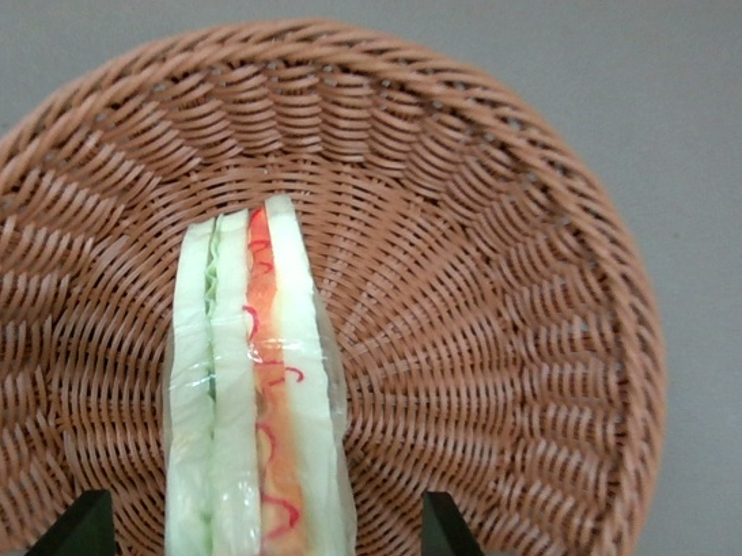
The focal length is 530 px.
**Question:** my fingertips and the basket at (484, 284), less than 0.2 m apart?
**Answer:** Yes

